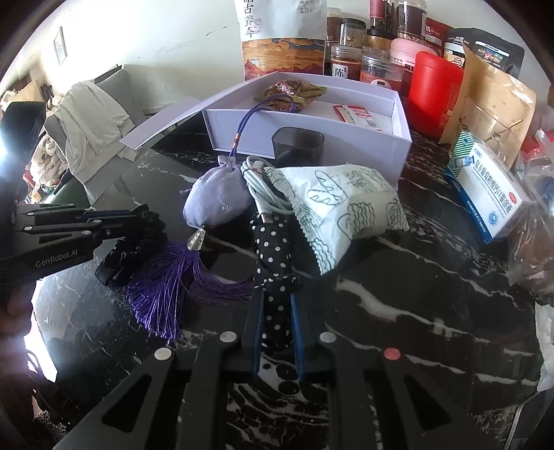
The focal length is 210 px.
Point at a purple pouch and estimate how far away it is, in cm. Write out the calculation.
Location: (218, 197)
Edges: (191, 226), (241, 172)
Apparent size = √((241 − 191)² + (226 − 172)²) = 74 px
Actual size ≈ 5.8 cm
Depth = focal length × actual size ÷ apparent size = 210 × 5.8 ÷ 74 = 16.5 cm
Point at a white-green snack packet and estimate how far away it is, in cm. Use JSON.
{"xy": [339, 204], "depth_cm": 11.7}
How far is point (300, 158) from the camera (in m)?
0.17
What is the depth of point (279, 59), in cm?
29.9
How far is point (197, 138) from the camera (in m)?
0.28
